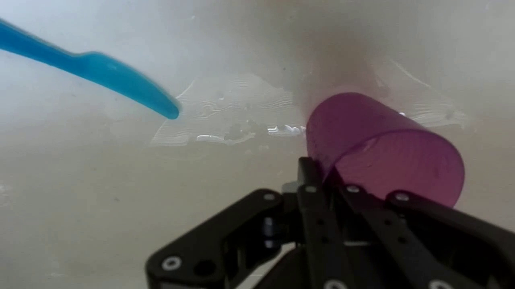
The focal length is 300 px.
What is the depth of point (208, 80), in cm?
21.8
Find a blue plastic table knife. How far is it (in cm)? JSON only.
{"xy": [113, 76], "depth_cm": 21.7}
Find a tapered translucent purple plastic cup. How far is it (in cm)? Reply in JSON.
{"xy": [350, 121], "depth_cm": 15.8}
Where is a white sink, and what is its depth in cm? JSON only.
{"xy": [141, 209], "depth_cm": 28.1}
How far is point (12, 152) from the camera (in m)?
0.256
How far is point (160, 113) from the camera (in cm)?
23.3
